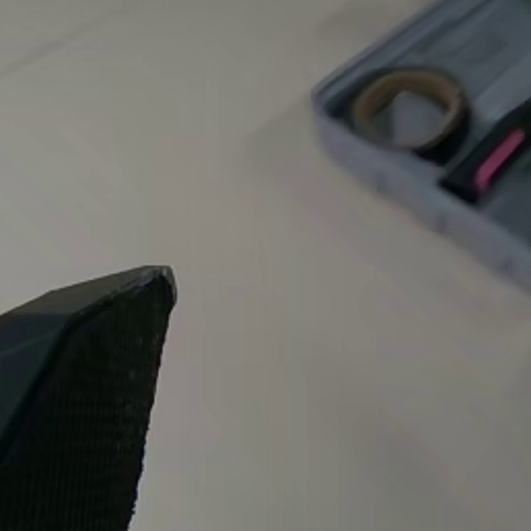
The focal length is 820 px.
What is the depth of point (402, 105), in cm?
28.8
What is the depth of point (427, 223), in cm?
26.9
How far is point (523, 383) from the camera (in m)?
0.238
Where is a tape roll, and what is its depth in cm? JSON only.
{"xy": [439, 87], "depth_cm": 28.6}
